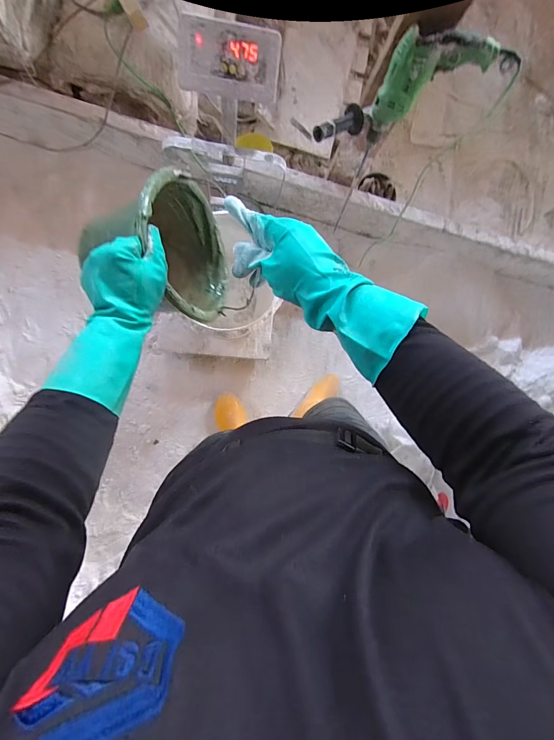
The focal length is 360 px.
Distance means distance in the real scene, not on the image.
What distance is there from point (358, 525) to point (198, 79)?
2.738 feet

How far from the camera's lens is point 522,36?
1.574 m

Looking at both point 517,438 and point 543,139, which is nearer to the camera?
point 517,438

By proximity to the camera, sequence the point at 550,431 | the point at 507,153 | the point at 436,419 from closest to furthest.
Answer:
the point at 550,431 → the point at 436,419 → the point at 507,153

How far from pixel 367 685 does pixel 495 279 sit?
160.6 centimetres

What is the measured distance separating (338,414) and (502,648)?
1.955 feet

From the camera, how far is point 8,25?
0.922 m

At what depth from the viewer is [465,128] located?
5.083 ft

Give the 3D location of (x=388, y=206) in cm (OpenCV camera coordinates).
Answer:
(39.2, -57.5, 125.9)

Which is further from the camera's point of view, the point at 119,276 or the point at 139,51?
the point at 139,51

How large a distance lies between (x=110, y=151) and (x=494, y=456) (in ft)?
4.705

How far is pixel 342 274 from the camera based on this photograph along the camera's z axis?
396 mm

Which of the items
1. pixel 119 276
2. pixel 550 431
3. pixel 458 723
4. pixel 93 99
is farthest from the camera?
pixel 93 99

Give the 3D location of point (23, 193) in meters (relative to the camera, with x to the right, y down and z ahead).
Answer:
(-0.913, -0.635, 1.290)

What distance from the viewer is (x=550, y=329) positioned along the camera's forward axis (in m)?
1.491

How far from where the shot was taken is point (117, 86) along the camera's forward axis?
1093 mm

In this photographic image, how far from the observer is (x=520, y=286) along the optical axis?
1450mm

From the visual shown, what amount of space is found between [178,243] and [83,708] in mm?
658

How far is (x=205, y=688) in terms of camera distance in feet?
0.526

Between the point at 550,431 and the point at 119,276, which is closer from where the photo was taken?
the point at 550,431

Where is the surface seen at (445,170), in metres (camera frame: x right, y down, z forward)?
(0.726, -0.860, 1.543)

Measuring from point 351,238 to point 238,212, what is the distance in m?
1.089

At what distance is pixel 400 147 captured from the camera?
1.524 metres
